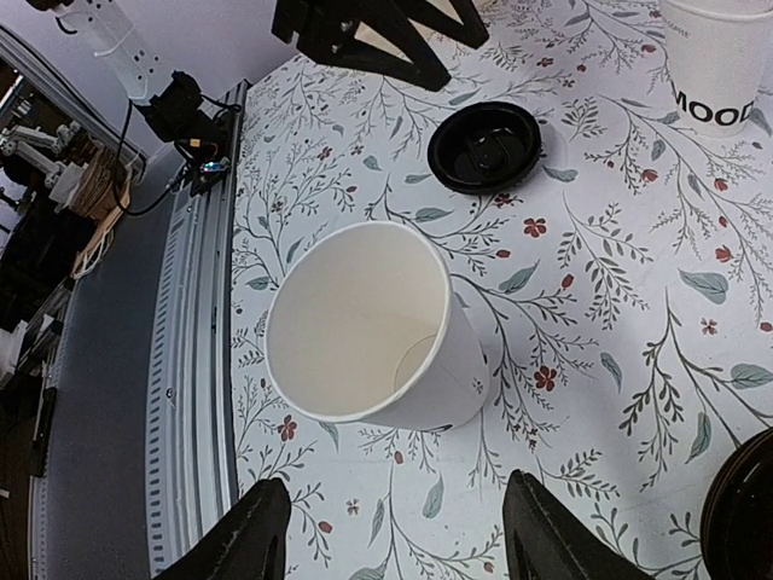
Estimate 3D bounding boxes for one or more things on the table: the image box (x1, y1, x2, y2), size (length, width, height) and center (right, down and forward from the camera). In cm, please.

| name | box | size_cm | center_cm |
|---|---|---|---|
| white cup | [266, 222, 489, 431] | [8.4, 8.3, 10.8] | [1.0, 3.4, 20.6] |

